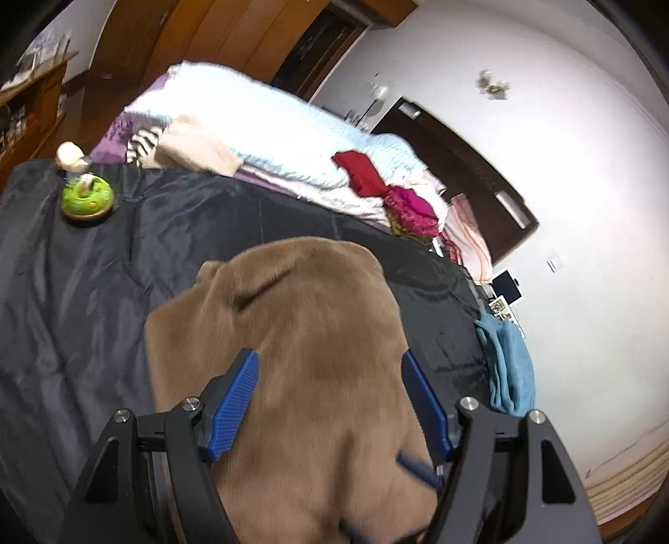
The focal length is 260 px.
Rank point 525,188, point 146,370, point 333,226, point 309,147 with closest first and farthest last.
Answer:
1. point 146,370
2. point 333,226
3. point 309,147
4. point 525,188

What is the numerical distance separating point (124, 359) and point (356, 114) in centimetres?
309.4

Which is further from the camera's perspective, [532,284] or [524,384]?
[532,284]

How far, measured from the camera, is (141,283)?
0.645ft

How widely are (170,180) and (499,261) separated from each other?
1.854m

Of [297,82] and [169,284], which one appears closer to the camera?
[169,284]

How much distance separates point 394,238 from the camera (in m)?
0.543

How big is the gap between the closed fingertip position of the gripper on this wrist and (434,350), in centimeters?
32.9

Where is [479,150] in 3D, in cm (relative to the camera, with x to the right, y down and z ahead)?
(116.4, -103.6, 152.6)

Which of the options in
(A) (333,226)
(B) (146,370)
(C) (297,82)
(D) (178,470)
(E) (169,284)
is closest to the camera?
(D) (178,470)

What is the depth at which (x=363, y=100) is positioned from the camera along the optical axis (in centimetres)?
237.7

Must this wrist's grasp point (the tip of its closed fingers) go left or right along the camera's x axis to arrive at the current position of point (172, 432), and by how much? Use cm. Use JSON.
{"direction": "left", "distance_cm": 4.4}

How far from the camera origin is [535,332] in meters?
1.290

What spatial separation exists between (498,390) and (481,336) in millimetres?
145

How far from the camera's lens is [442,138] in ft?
5.616

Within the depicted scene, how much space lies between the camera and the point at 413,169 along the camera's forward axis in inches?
57.27

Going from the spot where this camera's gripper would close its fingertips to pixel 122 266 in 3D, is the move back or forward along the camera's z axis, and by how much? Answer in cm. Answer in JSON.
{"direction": "forward", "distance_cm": 5.9}

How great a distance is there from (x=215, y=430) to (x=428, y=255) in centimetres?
63.0

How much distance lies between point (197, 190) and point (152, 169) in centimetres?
8.0

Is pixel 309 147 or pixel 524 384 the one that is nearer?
pixel 524 384

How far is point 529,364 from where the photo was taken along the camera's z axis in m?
0.491

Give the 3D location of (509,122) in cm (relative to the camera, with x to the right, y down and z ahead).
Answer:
(138.1, -123.4, 128.7)

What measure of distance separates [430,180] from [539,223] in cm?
82.1

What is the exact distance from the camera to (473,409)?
0.208 ft

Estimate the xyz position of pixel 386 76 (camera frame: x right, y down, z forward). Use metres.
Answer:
(0.646, -2.328, 2.111)

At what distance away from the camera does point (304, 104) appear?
1.267 meters

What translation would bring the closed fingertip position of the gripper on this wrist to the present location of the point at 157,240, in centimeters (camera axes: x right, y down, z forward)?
(-18.5, -8.2, 9.8)
